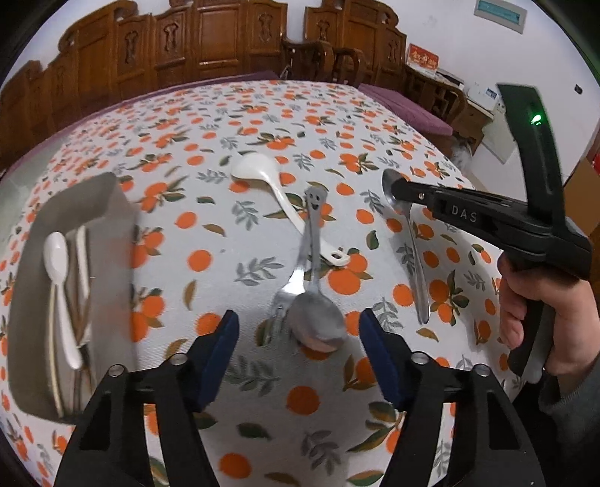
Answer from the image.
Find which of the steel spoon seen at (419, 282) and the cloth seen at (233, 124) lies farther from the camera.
the cloth
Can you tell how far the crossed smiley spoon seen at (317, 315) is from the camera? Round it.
14 centimetres
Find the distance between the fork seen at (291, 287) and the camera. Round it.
17 centimetres
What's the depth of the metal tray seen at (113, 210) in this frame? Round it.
13 centimetres
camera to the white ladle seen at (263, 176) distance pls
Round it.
22 centimetres
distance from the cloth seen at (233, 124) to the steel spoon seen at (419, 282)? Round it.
34 centimetres
